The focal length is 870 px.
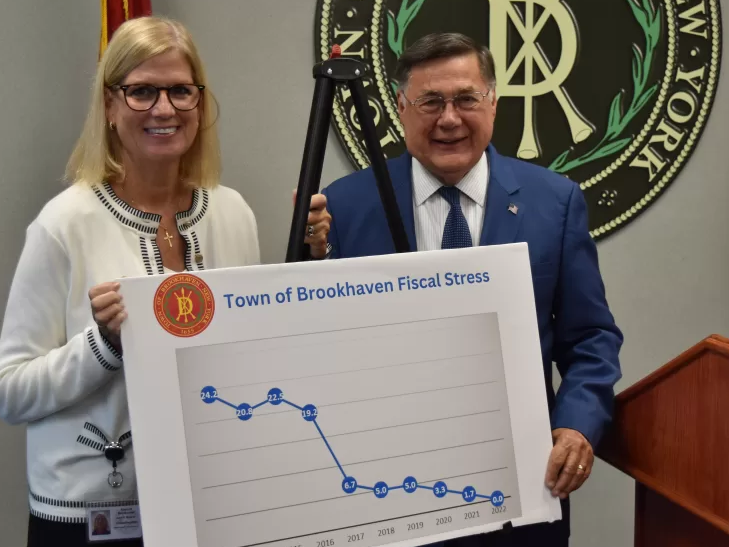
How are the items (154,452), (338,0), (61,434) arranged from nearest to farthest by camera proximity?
1. (154,452)
2. (61,434)
3. (338,0)

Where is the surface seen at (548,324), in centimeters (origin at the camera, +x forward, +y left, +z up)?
(167, -36, -10)

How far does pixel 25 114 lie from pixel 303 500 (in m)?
1.46

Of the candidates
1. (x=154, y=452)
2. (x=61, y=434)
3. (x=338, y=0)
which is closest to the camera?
(x=154, y=452)

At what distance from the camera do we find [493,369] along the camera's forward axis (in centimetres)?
145

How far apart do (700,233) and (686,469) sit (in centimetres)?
155

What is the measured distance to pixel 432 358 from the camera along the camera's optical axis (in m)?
1.42

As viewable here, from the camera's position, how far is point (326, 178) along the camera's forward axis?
253cm

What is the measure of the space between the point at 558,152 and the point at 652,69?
0.40 meters

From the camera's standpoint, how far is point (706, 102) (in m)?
2.73

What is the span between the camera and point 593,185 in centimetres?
267

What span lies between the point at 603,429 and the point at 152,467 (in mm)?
812

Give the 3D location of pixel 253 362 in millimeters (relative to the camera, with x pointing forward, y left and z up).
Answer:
(1330, 171, -137)

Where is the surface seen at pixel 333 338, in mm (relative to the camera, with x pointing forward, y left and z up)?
(1372, 49, -103)

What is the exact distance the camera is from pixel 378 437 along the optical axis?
4.52ft

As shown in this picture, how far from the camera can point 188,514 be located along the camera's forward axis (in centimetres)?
127

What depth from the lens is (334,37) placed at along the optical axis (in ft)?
8.05

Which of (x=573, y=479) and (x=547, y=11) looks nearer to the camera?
(x=573, y=479)

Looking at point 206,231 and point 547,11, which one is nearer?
point 206,231

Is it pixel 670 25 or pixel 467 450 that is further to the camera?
pixel 670 25

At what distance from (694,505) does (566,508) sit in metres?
0.32

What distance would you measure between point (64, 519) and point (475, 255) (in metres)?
0.86

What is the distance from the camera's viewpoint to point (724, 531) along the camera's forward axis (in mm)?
1329
